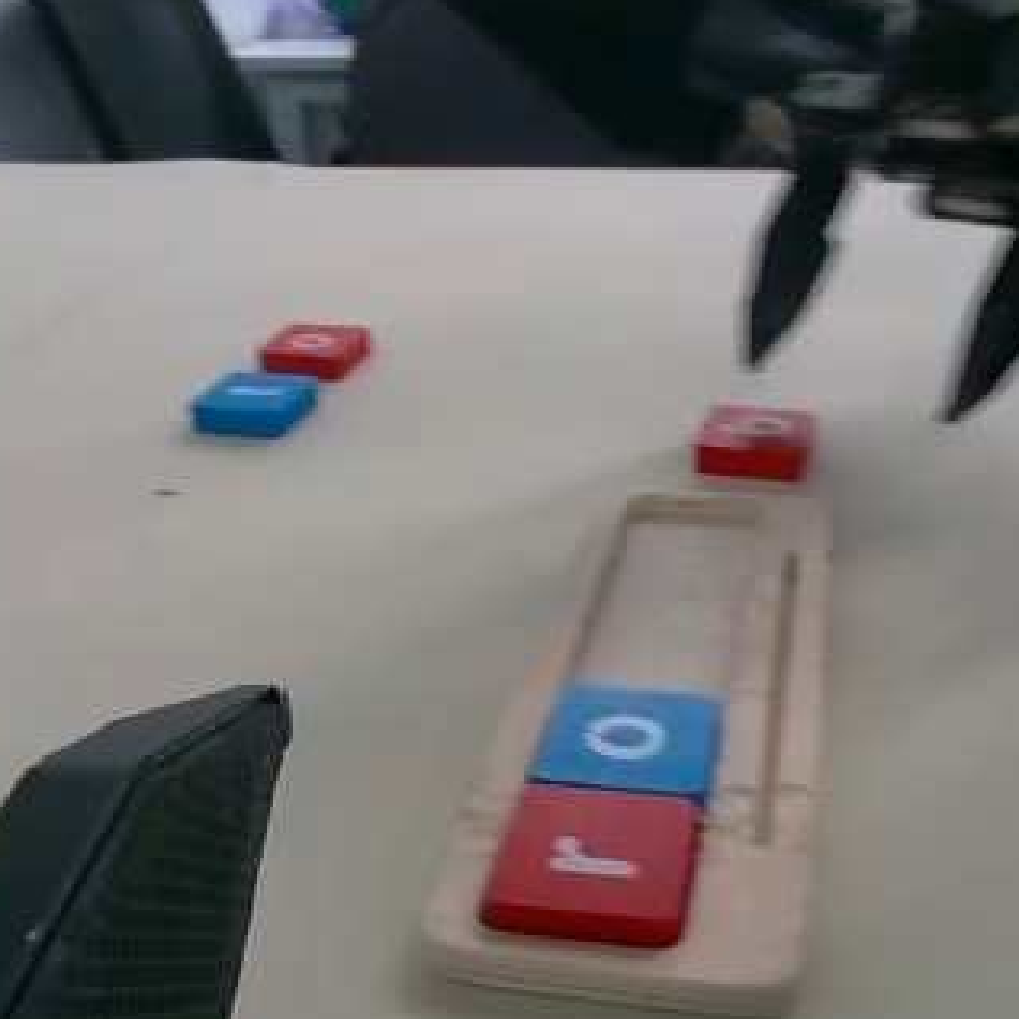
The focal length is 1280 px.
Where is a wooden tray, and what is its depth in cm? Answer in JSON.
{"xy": [676, 596], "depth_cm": 30.3}
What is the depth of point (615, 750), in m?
0.236
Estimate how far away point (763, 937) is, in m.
0.211
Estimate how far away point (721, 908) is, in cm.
21.4
